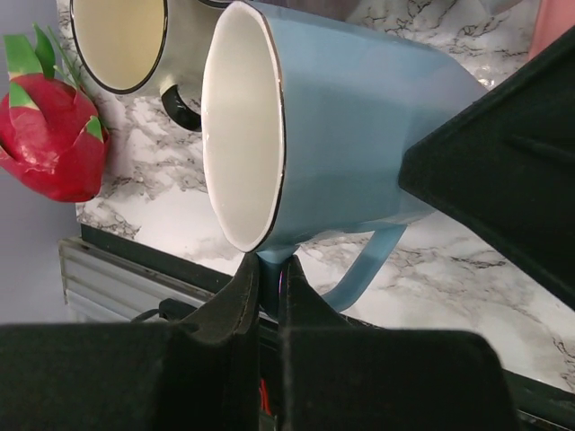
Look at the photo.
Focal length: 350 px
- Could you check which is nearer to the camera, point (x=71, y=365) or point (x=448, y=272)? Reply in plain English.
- Closer: point (x=71, y=365)
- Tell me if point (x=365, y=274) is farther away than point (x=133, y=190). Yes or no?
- No.
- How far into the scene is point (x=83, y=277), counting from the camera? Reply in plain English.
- About 45.6 cm from the camera.
